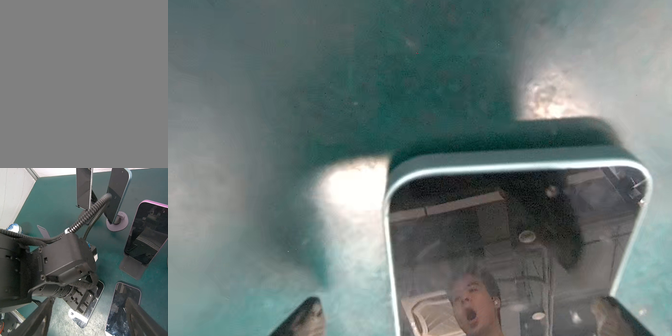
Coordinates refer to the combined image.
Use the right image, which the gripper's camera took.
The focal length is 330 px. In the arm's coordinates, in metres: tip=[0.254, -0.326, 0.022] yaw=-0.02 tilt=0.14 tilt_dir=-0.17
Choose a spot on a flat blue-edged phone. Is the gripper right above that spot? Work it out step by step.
Flat blue-edged phone: at (512, 257)
Going straight down, the gripper lands at: (449, 287)
Gap right in the image ≈ 0.020 m
Gap up in the image ≈ 0.010 m
Image right, in the arm's axes = (cos(yaw), sin(yaw)) = (cos(-0.02), sin(-0.02)) = (1.000, -0.020)
Image up, in the arm's axes = (-sin(yaw), cos(yaw)) = (0.020, 1.000)
Move = gap right * image right + gap up * image up = 0.020 * (1.000, -0.020) + 0.010 * (0.020, 1.000) = (0.020, 0.010) m
Goal = tip + move = (0.254, -0.326) + (0.020, 0.010) = (0.274, -0.316) m
Distance to move = sqrt(0.020^2 + 0.010^2) = 0.022 m
Lined up (within 0.02 m)? 0.022 >= 0.02, so no
